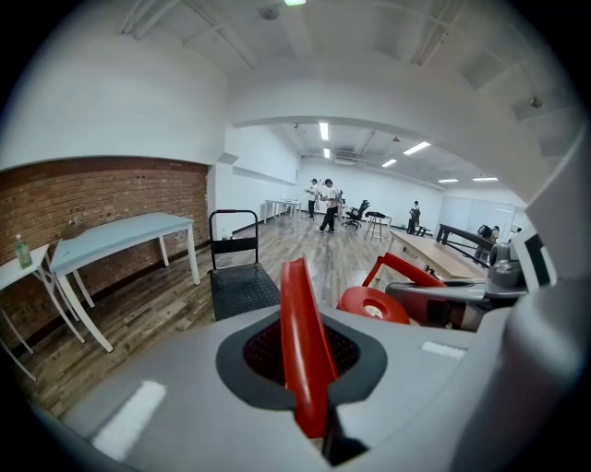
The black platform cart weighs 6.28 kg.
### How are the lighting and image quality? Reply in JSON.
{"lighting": "bright indoor ceiling lights", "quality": "slightly soft, with fisheye distortion and dark corners"}

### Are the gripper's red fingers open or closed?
The red fingers look open, with a wide gap between them.

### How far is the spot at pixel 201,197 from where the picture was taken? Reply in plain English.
The depth is 1.89 m.

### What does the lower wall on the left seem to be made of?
Reddish-brown brick

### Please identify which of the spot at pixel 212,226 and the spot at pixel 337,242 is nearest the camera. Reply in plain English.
That's the spot at pixel 212,226.

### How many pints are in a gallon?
There are 8 pints in a gallon.

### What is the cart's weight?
The cart weighs 6.28 kg.

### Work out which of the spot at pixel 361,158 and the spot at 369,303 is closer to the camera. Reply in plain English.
Closer: the spot at 369,303

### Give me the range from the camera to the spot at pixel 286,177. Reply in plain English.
About 5.06 m from the camera.

